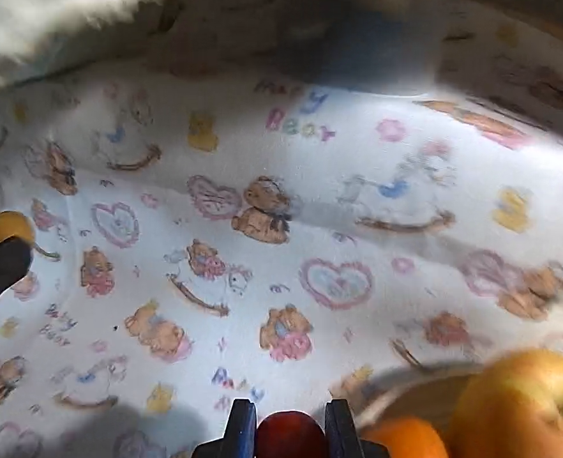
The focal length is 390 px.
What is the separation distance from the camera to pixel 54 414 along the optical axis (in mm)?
167

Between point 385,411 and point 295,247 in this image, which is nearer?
point 385,411

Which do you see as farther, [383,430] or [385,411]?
[385,411]

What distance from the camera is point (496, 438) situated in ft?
0.353

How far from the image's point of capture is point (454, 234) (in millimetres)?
150

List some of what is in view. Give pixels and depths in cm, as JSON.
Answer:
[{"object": "red fruit", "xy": [292, 452], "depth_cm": 10.5}, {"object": "apple", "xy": [542, 428], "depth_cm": 9.8}]

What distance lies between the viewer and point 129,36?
0.741 feet

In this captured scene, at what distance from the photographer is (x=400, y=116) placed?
0.140 meters

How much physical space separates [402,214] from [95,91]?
0.157 metres

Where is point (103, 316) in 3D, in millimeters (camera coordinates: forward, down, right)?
(225, 51, -113)

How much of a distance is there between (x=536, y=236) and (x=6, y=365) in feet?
0.951

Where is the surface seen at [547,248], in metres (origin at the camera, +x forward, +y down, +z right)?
(0.136, 0.003, 0.110)

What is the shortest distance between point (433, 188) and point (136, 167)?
0.138 meters

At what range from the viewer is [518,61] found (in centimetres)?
19.7

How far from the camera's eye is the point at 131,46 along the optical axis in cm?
22.3

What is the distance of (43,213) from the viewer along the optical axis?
23.2cm

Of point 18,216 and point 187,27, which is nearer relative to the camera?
point 18,216

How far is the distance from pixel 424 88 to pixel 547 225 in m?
0.078
